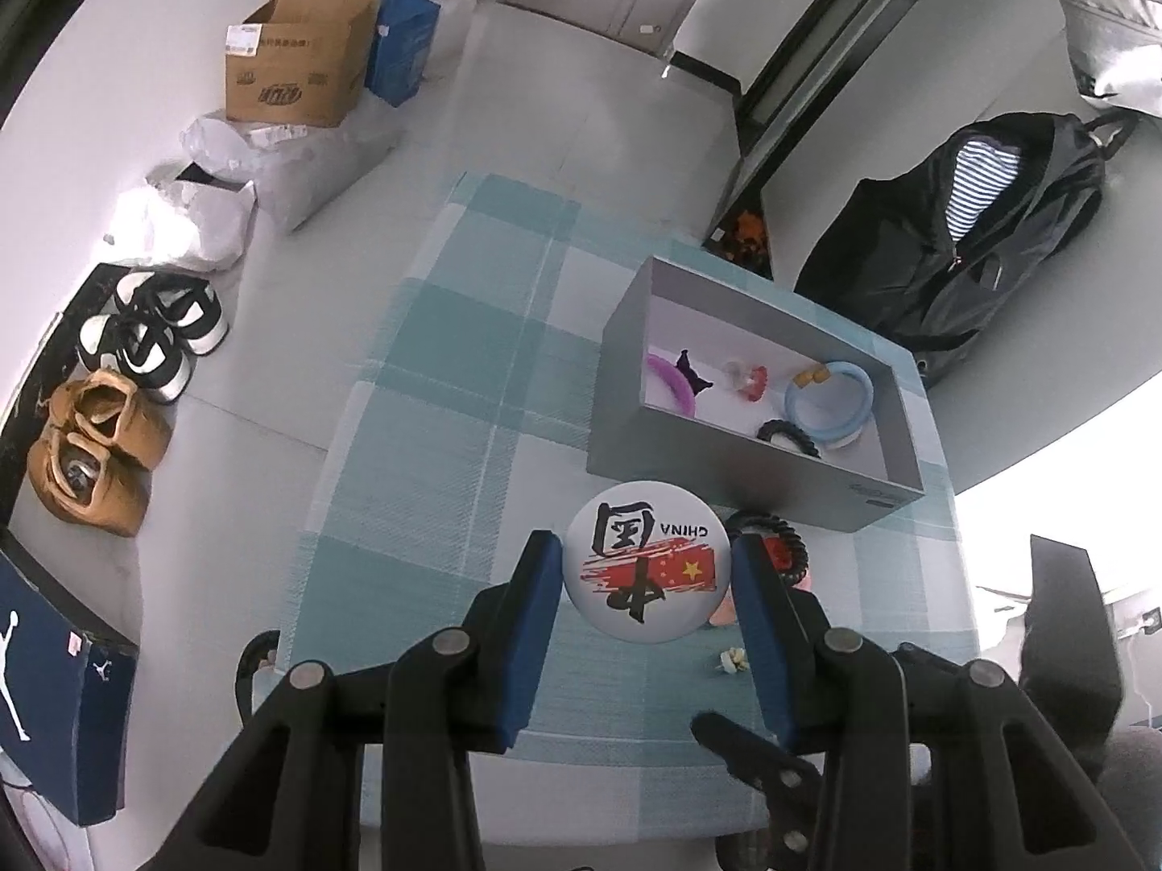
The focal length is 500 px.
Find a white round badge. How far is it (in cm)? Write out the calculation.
Position in the image: (646, 551)
Endpoints: (646, 481), (646, 642)
Size in the image = 642 - 481 = 161 px
True size: about 4.1 cm
Depth = focal length * true size / size in the image = 500 * 4.1 / 161 = 12.7 cm
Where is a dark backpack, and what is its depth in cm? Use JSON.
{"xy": [892, 268], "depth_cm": 48.1}
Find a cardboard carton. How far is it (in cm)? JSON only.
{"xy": [283, 83], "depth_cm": 53.3}
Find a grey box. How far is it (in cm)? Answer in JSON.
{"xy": [673, 307], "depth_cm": 27.2}
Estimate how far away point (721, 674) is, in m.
0.215
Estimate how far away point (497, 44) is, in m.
1.321
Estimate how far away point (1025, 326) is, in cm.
43.6
